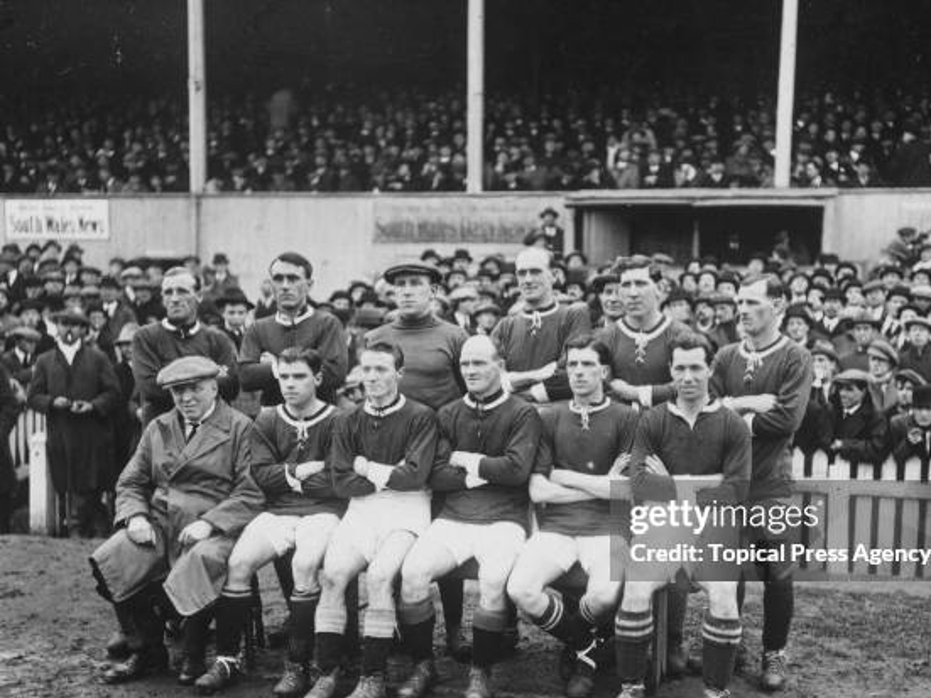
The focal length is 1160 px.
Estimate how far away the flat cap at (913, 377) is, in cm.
833.6
